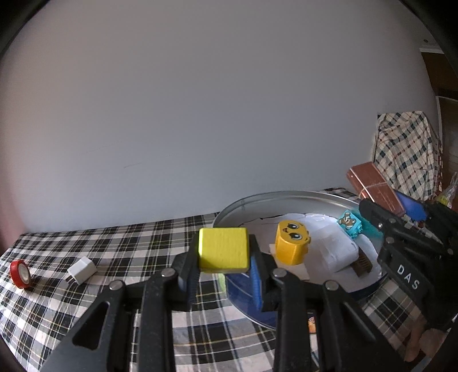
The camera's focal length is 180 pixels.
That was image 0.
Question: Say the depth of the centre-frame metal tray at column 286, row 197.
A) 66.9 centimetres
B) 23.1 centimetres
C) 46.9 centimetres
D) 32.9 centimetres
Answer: D

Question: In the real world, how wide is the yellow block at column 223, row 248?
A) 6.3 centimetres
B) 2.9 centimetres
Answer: B

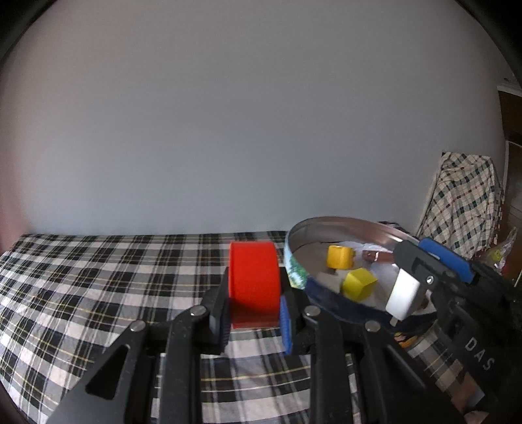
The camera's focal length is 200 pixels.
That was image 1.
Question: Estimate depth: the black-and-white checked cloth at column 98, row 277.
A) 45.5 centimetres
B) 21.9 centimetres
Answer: B

